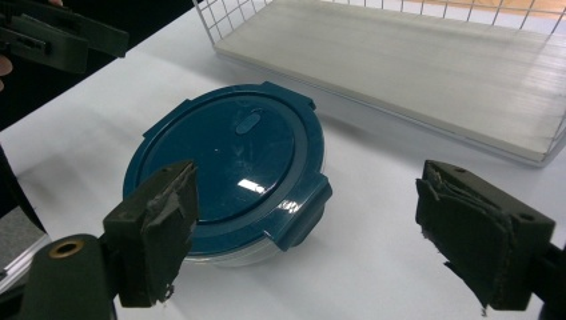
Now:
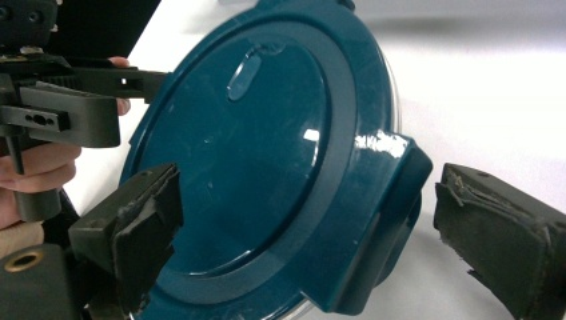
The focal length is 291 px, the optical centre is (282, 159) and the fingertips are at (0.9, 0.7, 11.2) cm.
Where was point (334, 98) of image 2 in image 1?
[296, 150]
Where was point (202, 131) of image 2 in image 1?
[211, 144]
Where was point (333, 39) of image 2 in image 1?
[301, 120]
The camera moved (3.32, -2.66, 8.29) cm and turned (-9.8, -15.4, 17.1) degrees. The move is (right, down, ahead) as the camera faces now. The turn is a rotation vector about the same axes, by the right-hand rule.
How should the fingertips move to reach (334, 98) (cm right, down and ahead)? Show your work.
In image 1: (296, 150)
Lens distortion: small
Corrected for the turn = (296, 150) rotated by (9.8, 15.4, -17.1) degrees = (366, 82)
Disparity in x = 366 - 334 = 32 px
Pixels from centre = 366 - 282 = 84 px
Depth = (focal length * move right - pixels from centre * move ahead) / disparity = (291 * 3.32 - 84 * 8.29) / 32 = (966.12 - 696.36) / 32 = 269.76 / 32 = 8.4 cm
Right of the camera = (x - centre x) * depth / focal length = (334 - 282) * 8.4 / 291 = 1.5 cm
Down from the camera = (y - centre y) * depth / focal length = (98 - 159) * 8.4 / 291 = -1.8 cm
From the fingertips = (right, down, depth) - fingertips = (1.5, -1.8, 8.4) - (0.9, 0.7, 11.2) = (0.6, -2.5, -2.8) cm
Would closing now pinch that exact spot? no
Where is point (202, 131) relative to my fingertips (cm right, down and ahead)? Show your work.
In image 1: (211, 144)
Lens distortion: small
Corrected for the turn = (211, 144) rotated by (9.8, 15.4, -17.1) degrees = (280, 105)
Disparity in x = 280 - 202 = 78 px
Pixels from centre = 280 - 282 = -2 px
Depth = (focal length * move right - pixels from centre * move ahead) / disparity = (291 * 3.32 - (-2) * 8.29) / 78 = (966.12 - (-16.58)) / 78 = 982.7 / 78 = 12.6 cm
Right of the camera = (x - centre x) * depth / focal length = (202 - 282) * 12.6 / 291 = -3.5 cm
Down from the camera = (y - centre y) * depth / focal length = (131 - 159) * 12.6 / 291 = -1.2 cm
From the fingertips = (right, down, depth) - fingertips = (-3.5, -1.2, 12.6) - (0.9, 0.7, 11.2) = (-4.4, -1.9, 1.4) cm
Would closing now pinch that exact spot? no
